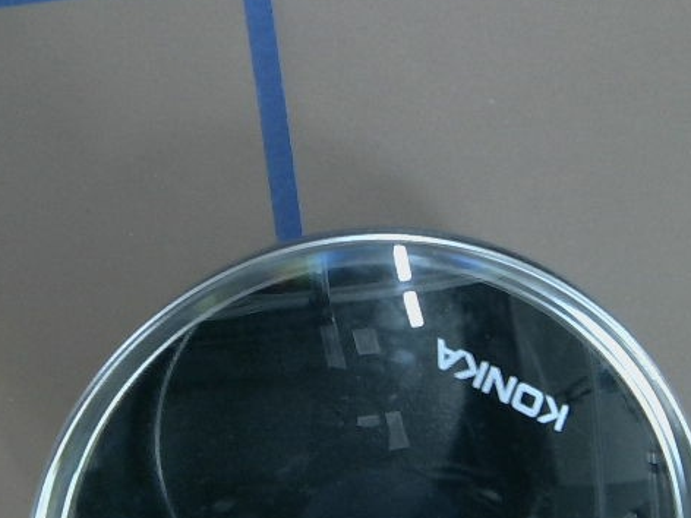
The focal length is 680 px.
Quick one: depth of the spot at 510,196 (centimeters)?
about 25.8 centimeters
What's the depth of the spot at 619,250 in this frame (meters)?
about 0.264 meters
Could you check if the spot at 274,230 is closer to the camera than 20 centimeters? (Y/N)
N
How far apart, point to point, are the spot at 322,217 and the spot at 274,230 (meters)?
about 0.019 meters
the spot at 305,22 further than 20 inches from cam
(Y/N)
N
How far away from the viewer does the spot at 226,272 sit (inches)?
about 8.2 inches
